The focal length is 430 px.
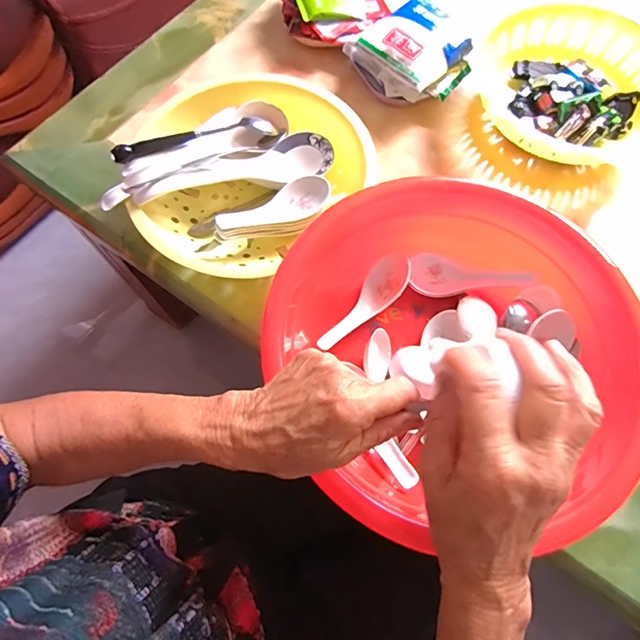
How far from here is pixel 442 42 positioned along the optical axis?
1.689 ft

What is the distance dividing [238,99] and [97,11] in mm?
622

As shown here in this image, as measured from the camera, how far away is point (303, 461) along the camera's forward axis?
256mm

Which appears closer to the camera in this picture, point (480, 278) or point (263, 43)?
point (480, 278)

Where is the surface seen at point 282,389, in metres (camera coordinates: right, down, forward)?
(-0.024, 0.043, 0.274)

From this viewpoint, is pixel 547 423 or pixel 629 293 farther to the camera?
pixel 629 293

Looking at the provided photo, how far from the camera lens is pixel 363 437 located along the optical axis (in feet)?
0.87

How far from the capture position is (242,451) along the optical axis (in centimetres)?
26.3

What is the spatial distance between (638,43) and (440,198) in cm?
37.4

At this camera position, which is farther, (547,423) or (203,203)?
(203,203)

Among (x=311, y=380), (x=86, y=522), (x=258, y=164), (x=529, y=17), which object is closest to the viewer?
(x=311, y=380)

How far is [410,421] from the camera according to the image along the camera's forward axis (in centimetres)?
27.0

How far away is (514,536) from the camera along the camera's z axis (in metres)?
0.23

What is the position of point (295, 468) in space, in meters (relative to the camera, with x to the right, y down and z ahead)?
(-0.015, 0.087, 0.259)

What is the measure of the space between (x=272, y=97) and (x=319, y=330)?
0.28 metres

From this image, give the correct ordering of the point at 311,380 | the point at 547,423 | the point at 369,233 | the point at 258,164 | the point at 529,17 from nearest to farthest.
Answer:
the point at 547,423, the point at 311,380, the point at 369,233, the point at 258,164, the point at 529,17

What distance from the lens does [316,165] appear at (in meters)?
0.48

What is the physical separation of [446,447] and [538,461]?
0.145 feet

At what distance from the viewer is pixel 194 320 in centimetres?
94.2

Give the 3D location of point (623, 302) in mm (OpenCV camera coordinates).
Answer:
(248, -15, 363)

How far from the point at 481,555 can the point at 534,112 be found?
51.2cm

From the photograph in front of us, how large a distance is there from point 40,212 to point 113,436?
94.7cm

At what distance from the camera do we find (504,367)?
0.787 ft
